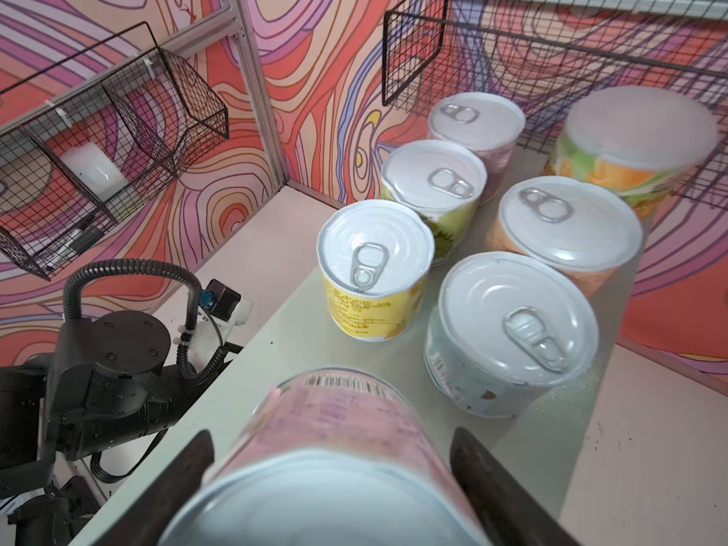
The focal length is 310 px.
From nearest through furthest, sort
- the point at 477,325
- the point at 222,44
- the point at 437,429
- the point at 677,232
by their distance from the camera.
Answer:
the point at 477,325 < the point at 437,429 < the point at 677,232 < the point at 222,44

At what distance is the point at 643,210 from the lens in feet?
0.760

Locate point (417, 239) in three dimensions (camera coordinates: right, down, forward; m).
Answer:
(0.033, -0.021, 0.202)

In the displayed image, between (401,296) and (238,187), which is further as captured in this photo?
(238,187)

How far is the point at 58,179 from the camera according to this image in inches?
17.64

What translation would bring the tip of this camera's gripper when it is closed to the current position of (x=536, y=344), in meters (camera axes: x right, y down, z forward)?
(0.098, -0.016, 0.072)

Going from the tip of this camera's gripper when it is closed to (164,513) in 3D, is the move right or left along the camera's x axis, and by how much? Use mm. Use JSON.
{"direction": "left", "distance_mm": 30}

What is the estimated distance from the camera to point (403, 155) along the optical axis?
248 millimetres

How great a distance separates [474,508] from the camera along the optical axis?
8.0 centimetres

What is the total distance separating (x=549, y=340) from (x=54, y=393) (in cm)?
31.2

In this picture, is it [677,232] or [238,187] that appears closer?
[677,232]

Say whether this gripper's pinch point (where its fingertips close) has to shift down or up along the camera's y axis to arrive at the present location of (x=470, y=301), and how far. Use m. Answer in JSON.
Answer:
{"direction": "up", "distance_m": 0.035}

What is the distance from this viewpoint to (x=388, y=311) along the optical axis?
0.645ft

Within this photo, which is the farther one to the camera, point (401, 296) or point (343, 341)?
point (343, 341)

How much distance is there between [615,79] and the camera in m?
0.406

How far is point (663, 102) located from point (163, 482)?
0.320 m

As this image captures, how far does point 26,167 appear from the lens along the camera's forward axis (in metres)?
0.404

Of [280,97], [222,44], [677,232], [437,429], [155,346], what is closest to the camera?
[437,429]

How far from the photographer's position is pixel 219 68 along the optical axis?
0.617 meters

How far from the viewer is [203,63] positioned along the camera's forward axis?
1.918ft

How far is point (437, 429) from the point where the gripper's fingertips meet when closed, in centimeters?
12.7

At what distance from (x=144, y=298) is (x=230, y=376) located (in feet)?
2.091

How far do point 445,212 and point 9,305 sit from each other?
0.728 m

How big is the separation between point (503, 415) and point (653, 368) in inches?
21.93

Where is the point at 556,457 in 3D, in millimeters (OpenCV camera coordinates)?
(110, 100, 193)

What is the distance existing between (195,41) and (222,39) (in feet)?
0.237

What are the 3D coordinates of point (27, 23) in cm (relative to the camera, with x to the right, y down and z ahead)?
(-45.8, -32.1, 36.1)
